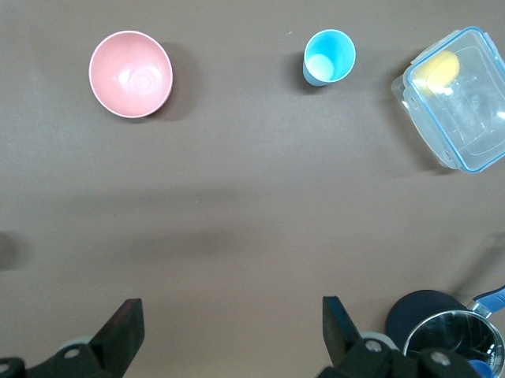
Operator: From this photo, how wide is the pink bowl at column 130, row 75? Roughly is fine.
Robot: 13 centimetres or so.
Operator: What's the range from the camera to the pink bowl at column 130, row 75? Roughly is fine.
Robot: Looks like 53 centimetres.
